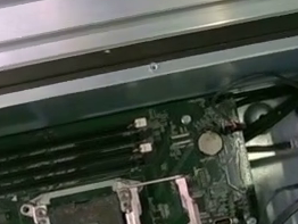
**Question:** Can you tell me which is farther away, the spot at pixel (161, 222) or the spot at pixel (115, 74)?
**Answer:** spot at pixel (161, 222)

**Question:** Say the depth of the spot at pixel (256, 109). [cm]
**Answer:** 41.1

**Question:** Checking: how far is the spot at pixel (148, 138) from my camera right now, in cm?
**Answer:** 36.6

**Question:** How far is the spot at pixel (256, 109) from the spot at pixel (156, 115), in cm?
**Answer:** 9.2

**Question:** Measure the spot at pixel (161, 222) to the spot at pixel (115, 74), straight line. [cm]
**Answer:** 17.7

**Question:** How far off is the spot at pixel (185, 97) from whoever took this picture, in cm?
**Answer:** 38.1

